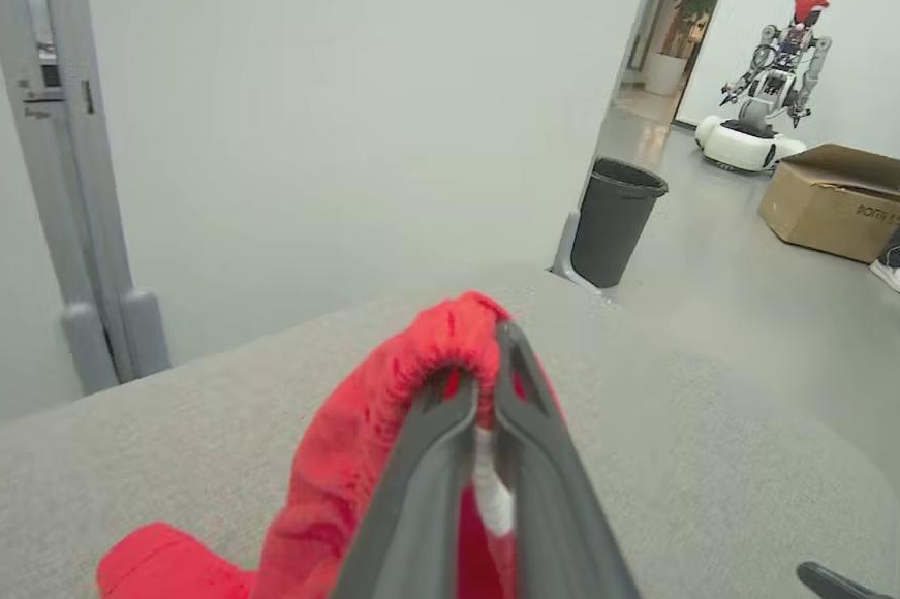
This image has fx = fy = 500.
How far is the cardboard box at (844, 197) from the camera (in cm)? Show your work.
Real span ≈ 42.7 cm
Edge pixels: (830, 252), (857, 150)
Span in the image = √((857 - 830)² + (252 - 150)²) = 106 px
Depth = focal length × real span / span in the image = 500 × 42.7 / 106 = 201.4 cm
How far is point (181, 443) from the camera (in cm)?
32.3
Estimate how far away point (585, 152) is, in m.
1.183
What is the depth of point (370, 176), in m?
0.830
